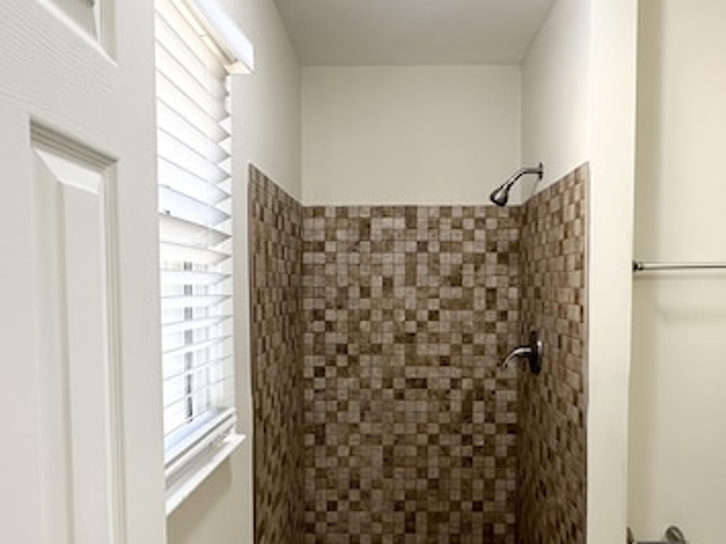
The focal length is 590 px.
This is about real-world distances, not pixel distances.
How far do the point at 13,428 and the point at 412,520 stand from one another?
237 cm

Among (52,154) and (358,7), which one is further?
(358,7)

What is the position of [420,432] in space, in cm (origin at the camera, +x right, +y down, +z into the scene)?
(25, 70, 253)

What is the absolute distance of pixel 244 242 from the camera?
1.54 meters

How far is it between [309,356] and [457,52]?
1398 mm

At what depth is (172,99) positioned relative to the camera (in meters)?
1.17

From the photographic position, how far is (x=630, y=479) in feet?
5.40

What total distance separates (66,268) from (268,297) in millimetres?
1376

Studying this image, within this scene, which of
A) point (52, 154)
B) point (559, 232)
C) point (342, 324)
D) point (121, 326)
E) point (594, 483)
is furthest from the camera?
point (342, 324)

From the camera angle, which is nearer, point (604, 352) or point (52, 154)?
point (52, 154)

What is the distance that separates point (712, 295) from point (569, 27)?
90 cm

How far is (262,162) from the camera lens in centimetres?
181

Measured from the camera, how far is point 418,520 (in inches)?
98.8

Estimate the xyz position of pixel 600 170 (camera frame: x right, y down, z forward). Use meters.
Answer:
(0.64, -0.27, 1.59)

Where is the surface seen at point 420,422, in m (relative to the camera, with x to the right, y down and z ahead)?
(0.25, 0.66, 2.53)

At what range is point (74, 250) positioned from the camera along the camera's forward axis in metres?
0.51

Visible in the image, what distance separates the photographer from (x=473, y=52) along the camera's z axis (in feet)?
7.98

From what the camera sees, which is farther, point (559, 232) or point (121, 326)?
point (559, 232)

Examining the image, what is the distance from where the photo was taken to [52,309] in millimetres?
471

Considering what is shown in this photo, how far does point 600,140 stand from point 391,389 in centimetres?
139

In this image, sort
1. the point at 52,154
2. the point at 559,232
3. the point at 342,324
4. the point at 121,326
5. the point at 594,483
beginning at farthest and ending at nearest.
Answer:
the point at 342,324
the point at 559,232
the point at 594,483
the point at 121,326
the point at 52,154

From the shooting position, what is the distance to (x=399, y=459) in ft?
8.31

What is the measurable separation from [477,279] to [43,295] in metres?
2.21
